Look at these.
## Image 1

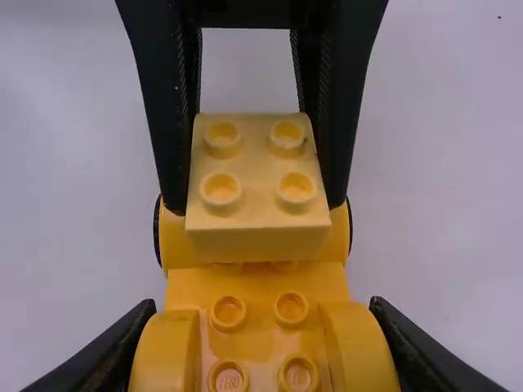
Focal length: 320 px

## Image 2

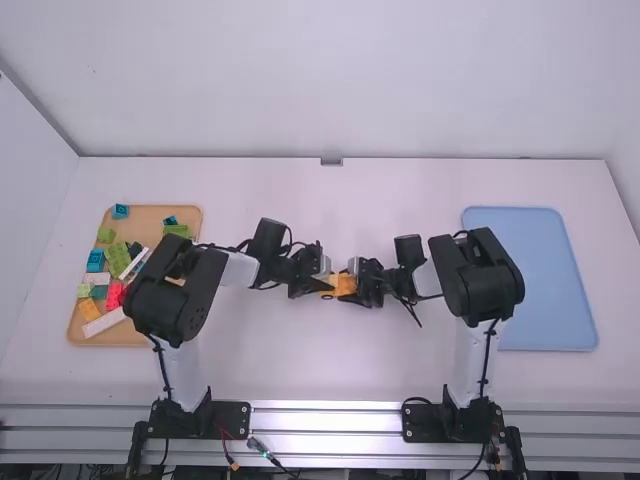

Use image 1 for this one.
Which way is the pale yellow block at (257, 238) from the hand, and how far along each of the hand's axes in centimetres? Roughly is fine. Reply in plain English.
0 cm left, 3 cm up and 1 cm back from the fingertips.

